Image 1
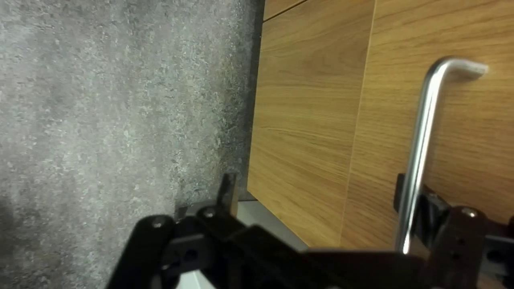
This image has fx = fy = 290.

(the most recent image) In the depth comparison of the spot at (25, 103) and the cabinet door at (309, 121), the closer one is the cabinet door at (309, 121).
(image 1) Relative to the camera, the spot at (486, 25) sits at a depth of 25.9 centimeters.
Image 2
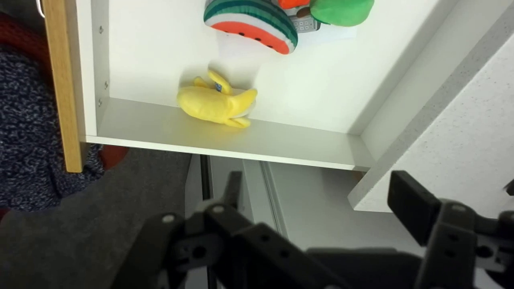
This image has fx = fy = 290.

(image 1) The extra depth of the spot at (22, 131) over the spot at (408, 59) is 37.6 centimeters.
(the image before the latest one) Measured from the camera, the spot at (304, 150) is 56.1 centimeters away.
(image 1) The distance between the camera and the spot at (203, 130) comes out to 88.6 centimeters.
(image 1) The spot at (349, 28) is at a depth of 45.1 centimeters.
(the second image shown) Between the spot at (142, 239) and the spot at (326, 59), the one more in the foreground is the spot at (142, 239).
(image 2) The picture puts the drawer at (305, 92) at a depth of 50.0 centimeters.
